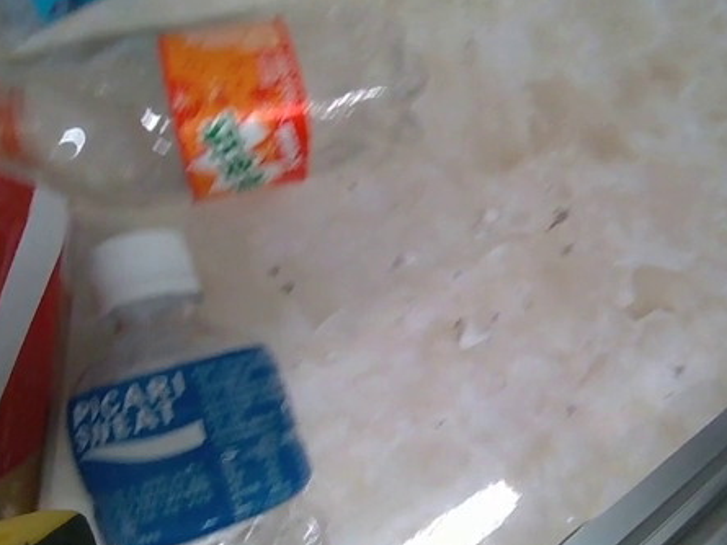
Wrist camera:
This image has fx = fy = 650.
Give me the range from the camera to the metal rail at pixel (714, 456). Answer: approx. 309 millimetres
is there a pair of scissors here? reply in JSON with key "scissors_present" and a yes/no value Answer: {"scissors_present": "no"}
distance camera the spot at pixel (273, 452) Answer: approx. 180 millimetres
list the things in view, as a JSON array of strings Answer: ["clear bottle with orange label", "clear bottle with blue label and white cap", "red and white item at left edge", "yellow and black item at bottom left corner", "blue item at top left corner", "grey metallic rail at lower right", "beige marbled surface"]
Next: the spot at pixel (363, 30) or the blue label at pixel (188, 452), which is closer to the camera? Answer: the blue label at pixel (188, 452)
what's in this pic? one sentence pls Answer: A slightly blurry close-up of two clear plastic bottles, one with an orange label and one with a blue label, lying on a beige marbled surface beside a red and white item, with a grey metallic edge at the lower right.
